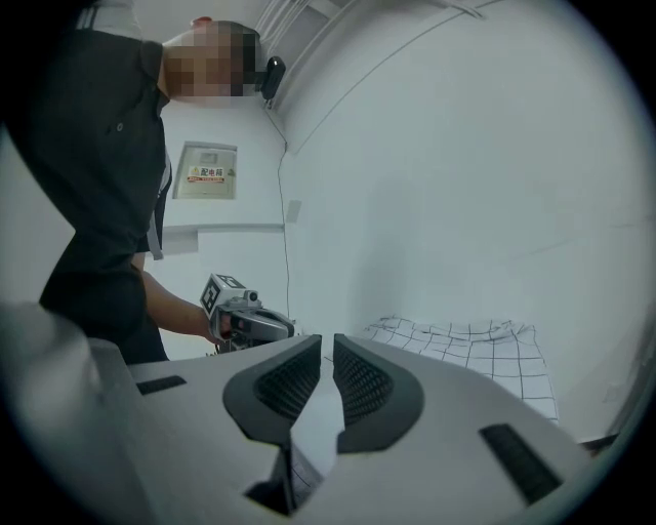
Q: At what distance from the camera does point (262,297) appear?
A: 1.139 m
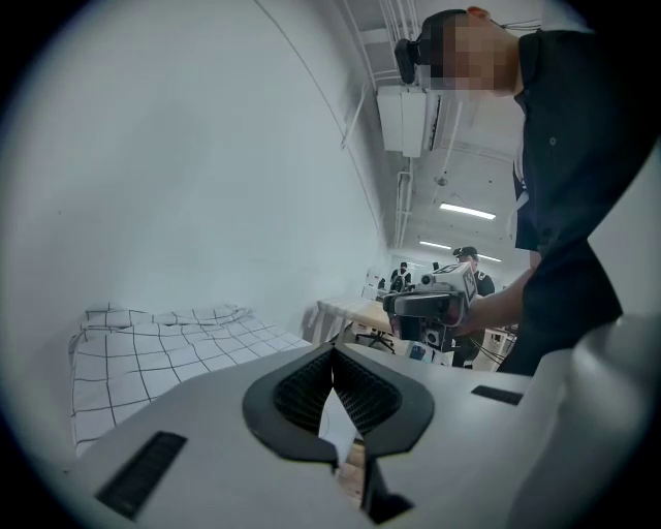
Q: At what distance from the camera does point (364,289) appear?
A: 3.648 m
